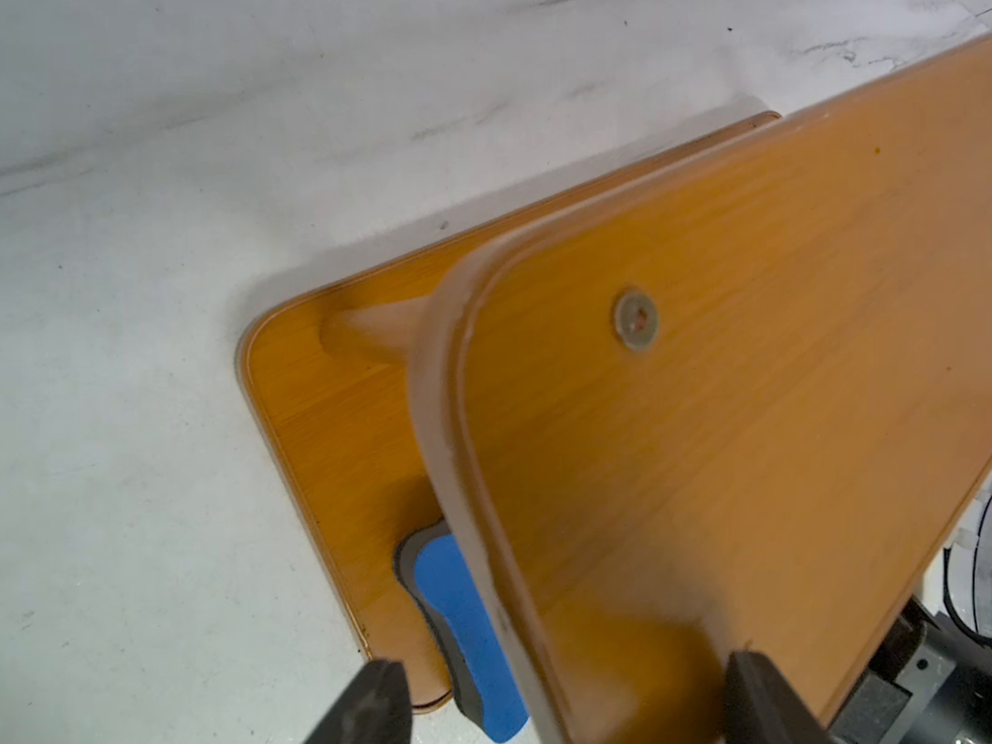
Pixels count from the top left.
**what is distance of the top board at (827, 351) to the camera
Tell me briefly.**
The camera is 114mm from the top board at (827, 351).

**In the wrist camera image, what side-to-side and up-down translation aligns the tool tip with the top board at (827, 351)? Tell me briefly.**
Move 52mm right and 33mm up.

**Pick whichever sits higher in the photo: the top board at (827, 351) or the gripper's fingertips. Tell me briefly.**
The top board at (827, 351) is higher in the photo.

